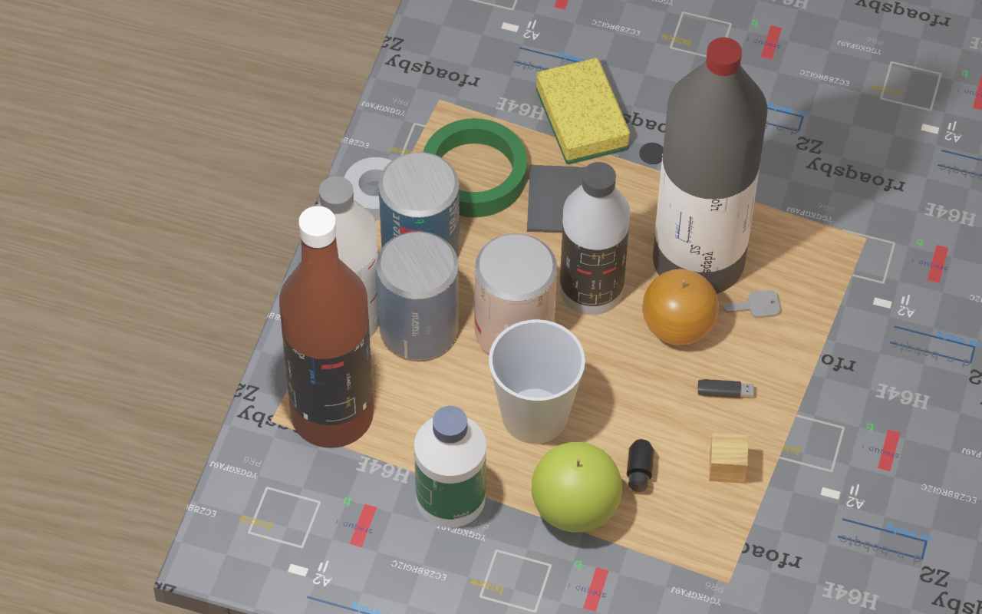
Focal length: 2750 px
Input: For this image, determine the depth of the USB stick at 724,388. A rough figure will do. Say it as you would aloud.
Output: Two hundred fifty-two centimetres.
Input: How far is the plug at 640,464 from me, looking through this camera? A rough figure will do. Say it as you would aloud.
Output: Two hundred forty-six centimetres.
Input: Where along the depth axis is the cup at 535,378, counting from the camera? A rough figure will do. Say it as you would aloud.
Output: Two hundred fifty-one centimetres.
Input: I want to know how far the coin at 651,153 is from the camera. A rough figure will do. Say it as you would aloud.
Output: Two hundred sixty-eight centimetres.
